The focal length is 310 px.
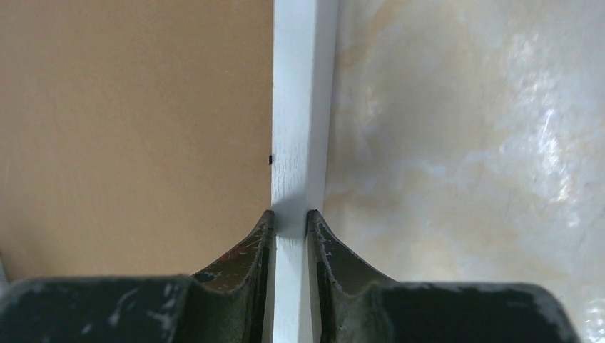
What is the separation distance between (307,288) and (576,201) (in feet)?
0.395

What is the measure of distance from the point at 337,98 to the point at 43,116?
0.241 meters

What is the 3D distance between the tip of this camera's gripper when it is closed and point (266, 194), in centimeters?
3.5

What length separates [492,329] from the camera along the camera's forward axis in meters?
0.030

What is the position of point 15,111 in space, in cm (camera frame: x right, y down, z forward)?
(-23.8, -5.2, 25.3)

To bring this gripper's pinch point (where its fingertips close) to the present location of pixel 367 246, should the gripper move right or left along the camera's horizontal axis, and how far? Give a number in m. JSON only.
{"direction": "right", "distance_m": 0.038}

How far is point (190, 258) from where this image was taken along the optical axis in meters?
0.219

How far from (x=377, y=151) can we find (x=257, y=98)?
0.068 m

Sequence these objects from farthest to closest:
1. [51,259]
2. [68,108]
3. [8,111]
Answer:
[51,259], [8,111], [68,108]

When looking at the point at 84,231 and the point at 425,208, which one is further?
the point at 84,231

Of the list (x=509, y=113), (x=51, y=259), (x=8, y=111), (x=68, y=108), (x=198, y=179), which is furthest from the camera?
(x=51, y=259)

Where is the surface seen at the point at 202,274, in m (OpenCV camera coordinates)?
(-0.025, 0.025, 0.075)

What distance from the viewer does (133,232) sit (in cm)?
23.9

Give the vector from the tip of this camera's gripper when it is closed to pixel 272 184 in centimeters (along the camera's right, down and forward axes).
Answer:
(-1.0, -1.6, -0.6)

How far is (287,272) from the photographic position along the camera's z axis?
0.153m

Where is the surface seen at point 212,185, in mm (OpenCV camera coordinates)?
(-56, 7, 191)

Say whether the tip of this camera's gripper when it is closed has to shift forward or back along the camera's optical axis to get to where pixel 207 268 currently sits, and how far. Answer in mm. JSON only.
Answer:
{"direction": "back", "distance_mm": 69}

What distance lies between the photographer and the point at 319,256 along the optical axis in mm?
90

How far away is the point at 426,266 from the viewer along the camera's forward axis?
151 mm

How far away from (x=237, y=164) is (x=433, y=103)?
4.26 inches

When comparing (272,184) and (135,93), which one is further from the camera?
(135,93)

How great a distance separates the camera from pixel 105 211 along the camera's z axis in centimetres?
24.7

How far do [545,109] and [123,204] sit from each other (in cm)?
26.2

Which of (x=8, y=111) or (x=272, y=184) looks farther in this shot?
(x=8, y=111)

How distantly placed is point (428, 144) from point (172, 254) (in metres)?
0.190

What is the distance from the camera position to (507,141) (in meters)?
0.122

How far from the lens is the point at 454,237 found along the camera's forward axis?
142mm
